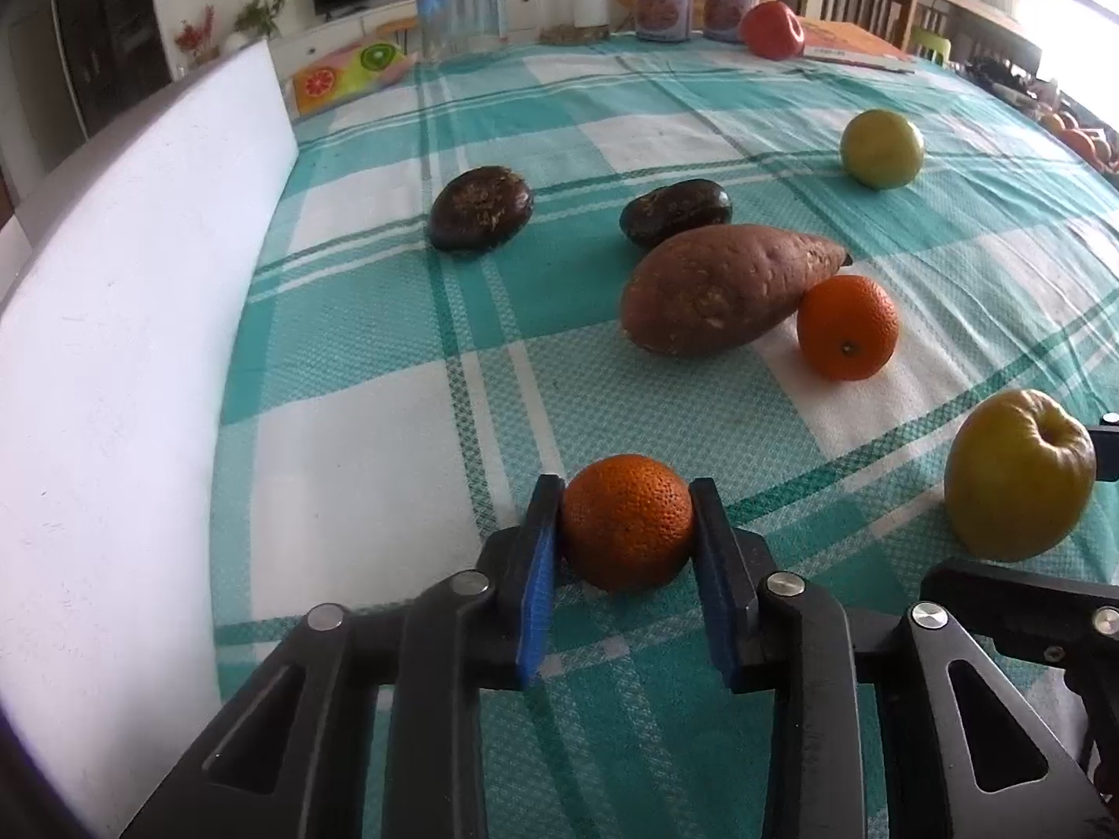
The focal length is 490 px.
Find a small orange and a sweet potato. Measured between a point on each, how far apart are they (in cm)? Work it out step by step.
Small orange: at (626, 521), depth: about 9.8 cm
Sweet potato: at (723, 287), depth: about 13.3 cm
Offset across the image: about 6.1 cm
Depth offset = 13.3 - 9.8 = 3.5 cm
Total distance = sqrt(offset across the image^2 + depth offset^2) = sqrt(6.1^2 + 3.5^2) = 7.0 cm
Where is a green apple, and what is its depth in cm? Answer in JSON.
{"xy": [881, 149], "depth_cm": 21.9}
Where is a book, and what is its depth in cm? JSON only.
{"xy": [855, 44], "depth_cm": 45.5}
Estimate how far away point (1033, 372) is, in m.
0.156
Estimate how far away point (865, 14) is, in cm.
153.5
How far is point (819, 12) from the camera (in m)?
1.743
